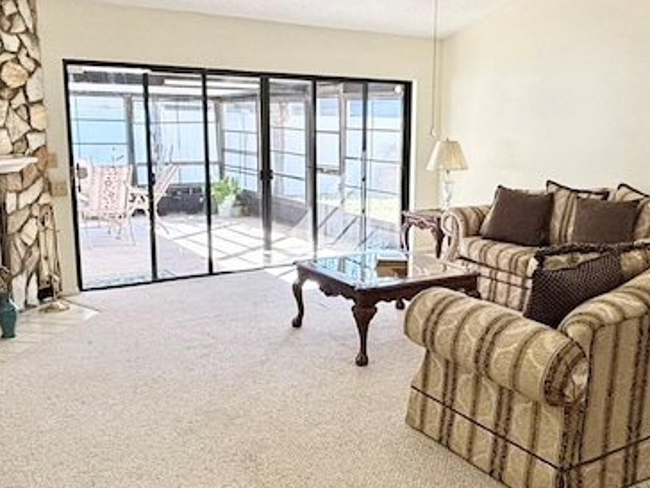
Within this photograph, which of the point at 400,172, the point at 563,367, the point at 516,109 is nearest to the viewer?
the point at 563,367

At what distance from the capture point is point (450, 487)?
2.70m

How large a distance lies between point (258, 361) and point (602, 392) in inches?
88.8

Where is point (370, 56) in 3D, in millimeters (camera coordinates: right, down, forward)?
(481, -1933, 7061)

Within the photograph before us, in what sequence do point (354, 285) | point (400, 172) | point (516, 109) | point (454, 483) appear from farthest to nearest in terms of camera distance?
1. point (400, 172)
2. point (516, 109)
3. point (354, 285)
4. point (454, 483)

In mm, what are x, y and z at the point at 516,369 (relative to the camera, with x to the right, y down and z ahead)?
(704, 458, 2434)

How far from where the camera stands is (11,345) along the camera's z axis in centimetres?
462

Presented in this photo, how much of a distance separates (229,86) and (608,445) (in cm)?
497

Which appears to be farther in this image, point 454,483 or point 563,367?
point 454,483

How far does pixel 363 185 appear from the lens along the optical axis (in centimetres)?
742

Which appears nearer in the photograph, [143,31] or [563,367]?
[563,367]

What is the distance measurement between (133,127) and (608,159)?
4085mm

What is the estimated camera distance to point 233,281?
6.30 m

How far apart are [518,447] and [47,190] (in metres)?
4.48

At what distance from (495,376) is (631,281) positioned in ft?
2.27

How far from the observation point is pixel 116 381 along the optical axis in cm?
394

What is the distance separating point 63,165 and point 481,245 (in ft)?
11.4

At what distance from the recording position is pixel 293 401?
3595 mm

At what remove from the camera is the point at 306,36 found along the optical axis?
668cm

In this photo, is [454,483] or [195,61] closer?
[454,483]

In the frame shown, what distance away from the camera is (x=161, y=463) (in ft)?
9.81

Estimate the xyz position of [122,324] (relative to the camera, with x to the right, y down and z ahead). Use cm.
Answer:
(-143, 58, 504)

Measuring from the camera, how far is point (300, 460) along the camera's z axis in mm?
2966
